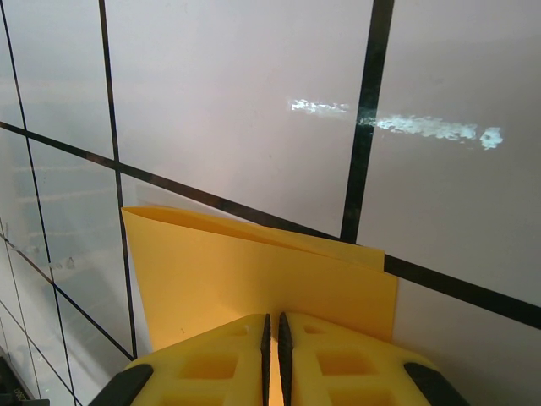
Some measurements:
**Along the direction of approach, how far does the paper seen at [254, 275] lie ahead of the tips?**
8 millimetres

